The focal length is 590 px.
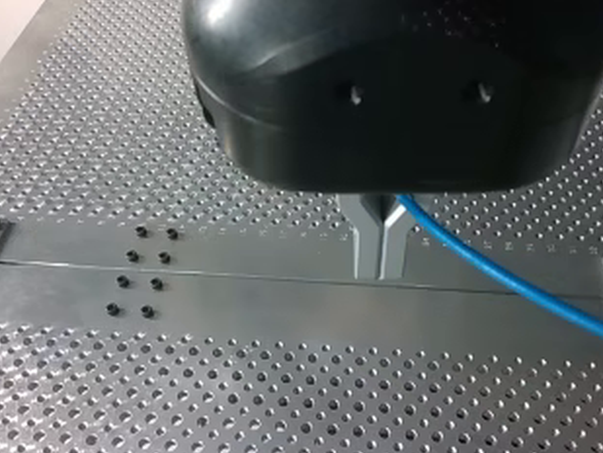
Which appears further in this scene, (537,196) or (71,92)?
(71,92)

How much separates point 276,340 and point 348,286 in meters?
0.085

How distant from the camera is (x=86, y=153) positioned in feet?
2.185

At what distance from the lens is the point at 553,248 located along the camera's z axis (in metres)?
0.558

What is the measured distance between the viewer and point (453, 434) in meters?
0.441

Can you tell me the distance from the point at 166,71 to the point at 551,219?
0.493 m

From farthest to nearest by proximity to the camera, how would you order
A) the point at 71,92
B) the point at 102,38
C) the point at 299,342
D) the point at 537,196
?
1. the point at 102,38
2. the point at 71,92
3. the point at 537,196
4. the point at 299,342

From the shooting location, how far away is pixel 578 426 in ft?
1.457

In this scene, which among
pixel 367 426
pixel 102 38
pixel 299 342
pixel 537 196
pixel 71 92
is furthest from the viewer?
pixel 102 38

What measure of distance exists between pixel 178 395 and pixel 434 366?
0.683ft

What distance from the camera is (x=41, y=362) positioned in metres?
0.497

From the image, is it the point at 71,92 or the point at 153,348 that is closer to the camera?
the point at 153,348

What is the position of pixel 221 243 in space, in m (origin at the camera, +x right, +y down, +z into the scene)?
(-0.077, 0.016, 0.575)

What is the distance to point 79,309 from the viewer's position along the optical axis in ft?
1.736

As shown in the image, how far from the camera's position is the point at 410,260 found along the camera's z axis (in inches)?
21.84

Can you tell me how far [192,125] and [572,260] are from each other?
433 millimetres

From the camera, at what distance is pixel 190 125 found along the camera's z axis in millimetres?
693

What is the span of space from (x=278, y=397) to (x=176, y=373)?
85 mm

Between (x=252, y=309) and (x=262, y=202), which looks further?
(x=262, y=202)

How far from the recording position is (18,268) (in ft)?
1.839

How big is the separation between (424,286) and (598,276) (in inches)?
6.39

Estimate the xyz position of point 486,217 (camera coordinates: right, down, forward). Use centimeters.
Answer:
(18.6, -0.9, 58.7)

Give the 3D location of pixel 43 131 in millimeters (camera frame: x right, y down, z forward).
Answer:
(-290, -106, 691)
